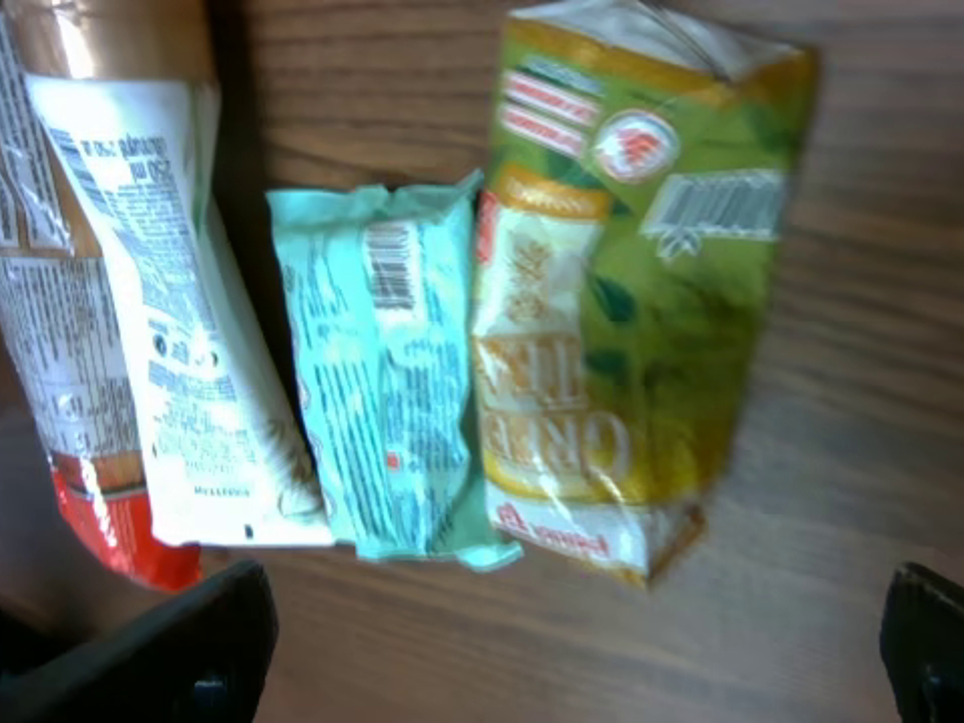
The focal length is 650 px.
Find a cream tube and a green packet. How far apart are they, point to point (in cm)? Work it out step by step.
Cream tube: at (123, 89), depth ≈ 17.4 cm
Green packet: at (372, 244), depth ≈ 18.6 cm
Gap across the image ≈ 7.6 cm
Depth gap = 18.6 - 17.4 = 1.2 cm
Total distance = √(gap across the image² + depth gap²) = √(7.6² + 1.2²) = 7.7 cm
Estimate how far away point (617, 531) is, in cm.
16.0
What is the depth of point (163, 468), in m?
0.249
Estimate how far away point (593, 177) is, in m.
0.134
